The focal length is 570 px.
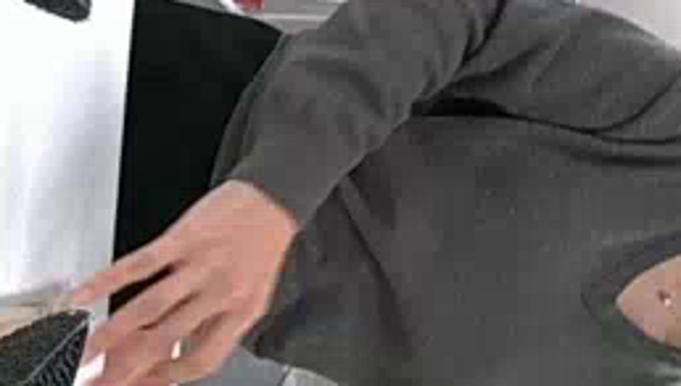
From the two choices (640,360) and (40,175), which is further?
(640,360)

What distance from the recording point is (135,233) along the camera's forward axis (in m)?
0.630

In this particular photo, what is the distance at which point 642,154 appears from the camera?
541 mm

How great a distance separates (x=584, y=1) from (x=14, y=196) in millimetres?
2019

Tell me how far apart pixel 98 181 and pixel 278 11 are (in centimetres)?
168.2

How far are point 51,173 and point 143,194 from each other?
0.234m

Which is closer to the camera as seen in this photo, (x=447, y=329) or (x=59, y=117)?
(x=59, y=117)

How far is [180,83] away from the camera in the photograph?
24.78 inches

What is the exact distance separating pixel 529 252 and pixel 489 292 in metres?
0.055

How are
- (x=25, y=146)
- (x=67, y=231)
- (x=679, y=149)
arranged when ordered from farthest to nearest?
(x=679, y=149) → (x=67, y=231) → (x=25, y=146)

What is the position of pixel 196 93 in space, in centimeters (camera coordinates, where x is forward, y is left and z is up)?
(62.8, 16.1, 11.1)

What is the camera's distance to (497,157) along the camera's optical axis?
0.563 metres

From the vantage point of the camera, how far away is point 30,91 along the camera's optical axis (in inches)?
14.21

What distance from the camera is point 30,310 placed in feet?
1.256

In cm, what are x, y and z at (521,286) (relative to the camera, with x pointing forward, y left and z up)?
(57.0, -17.5, -9.1)

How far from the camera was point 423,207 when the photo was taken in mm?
584

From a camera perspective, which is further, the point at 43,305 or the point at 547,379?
the point at 547,379

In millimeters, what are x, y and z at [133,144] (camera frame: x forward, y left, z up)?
(626, 231, 55)

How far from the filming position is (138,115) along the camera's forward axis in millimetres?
628

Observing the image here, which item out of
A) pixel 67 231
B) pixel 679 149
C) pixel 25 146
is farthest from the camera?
pixel 679 149

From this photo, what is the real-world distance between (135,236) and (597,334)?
0.493m

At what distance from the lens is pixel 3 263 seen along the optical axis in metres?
0.354

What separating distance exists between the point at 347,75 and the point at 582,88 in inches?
8.89
